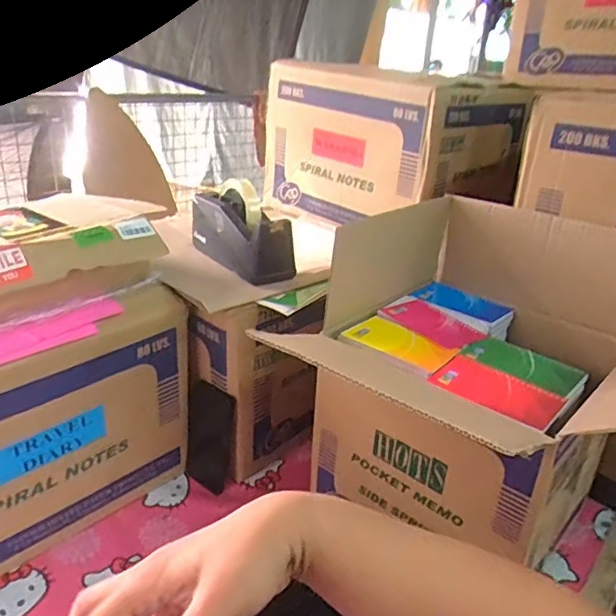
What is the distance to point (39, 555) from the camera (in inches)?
28.38

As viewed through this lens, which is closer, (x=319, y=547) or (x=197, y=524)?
(x=319, y=547)

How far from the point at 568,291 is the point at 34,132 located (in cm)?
162.8

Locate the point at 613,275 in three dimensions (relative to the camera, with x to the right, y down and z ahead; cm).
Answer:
(37.9, -4.1, 69.0)

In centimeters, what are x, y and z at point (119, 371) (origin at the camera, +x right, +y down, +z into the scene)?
(-24.1, 8.1, 71.0)

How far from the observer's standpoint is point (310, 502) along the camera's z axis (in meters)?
0.335

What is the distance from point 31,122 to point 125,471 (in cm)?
135.2

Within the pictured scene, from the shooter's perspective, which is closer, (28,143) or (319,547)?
(319,547)

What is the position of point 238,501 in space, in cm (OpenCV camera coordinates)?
(-10.4, 28.9, 82.7)

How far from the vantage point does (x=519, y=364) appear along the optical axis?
0.671m

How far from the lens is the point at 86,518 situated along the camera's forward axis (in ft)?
2.551

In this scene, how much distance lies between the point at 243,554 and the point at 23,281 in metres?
0.445

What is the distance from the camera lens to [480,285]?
843mm

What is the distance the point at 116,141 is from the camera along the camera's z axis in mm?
1789

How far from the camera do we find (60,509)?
2.359ft

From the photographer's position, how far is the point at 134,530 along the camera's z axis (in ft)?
2.537

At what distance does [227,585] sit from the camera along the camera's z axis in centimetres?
27.8

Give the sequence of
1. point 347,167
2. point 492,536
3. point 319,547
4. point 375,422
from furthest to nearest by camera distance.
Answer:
1. point 347,167
2. point 375,422
3. point 492,536
4. point 319,547

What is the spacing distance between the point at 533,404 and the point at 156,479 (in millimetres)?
562

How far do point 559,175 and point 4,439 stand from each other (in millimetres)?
789

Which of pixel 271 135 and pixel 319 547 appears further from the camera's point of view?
pixel 271 135

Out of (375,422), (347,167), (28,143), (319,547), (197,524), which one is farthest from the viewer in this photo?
(28,143)

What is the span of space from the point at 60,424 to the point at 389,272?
46.8 centimetres
